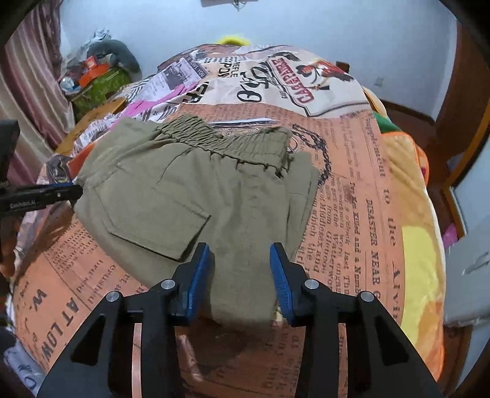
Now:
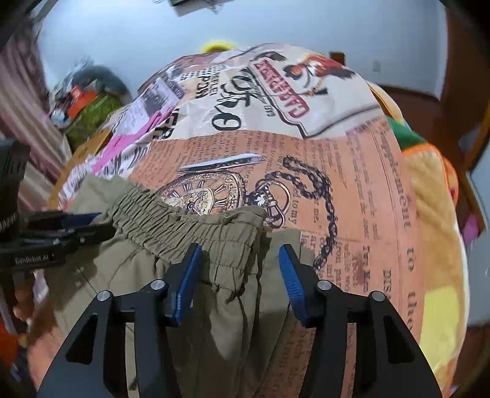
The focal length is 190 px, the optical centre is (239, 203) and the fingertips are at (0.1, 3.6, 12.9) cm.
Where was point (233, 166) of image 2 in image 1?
[254, 125]
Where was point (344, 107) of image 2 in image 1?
[341, 100]
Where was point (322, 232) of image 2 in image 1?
[320, 166]
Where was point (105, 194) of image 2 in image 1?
[143, 130]
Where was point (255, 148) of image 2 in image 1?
[271, 116]
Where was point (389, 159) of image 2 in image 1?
[370, 135]
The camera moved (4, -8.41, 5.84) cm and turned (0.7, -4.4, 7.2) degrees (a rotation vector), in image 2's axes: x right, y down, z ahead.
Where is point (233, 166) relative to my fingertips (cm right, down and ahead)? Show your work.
Same point in image 1: (254, 125)
Lens distortion: too large to triangulate
Depth ≈ 24.3 cm
Right of the camera = (x − centre x) × depth ÷ focal length = (233 − 239) × 24.3 ÷ 190 = -0.8 cm
Down from the camera = (y − centre y) × depth ÷ focal length = (166 − 203) × 24.3 ÷ 190 = -4.7 cm
Offset = (right, down, depth) − fingertips = (-0.8, -4.7, 24.3) − (0.1, 3.6, 12.9) = (-0.9, -8.3, 11.4) cm
Between the fingers? no
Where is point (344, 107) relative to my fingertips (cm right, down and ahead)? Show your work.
Same point in image 1: (341, 100)
Lens distortion: too large to triangulate
Depth ≈ 23.2 cm
Right of the camera ≈ 16.1 cm
Down from the camera ≈ -14.8 cm
Offset = (right, down, depth) − fingertips = (16.1, -14.8, 23.2) − (0.1, 3.6, 12.9) = (16.0, -18.4, 10.3) cm
Between the fingers? no
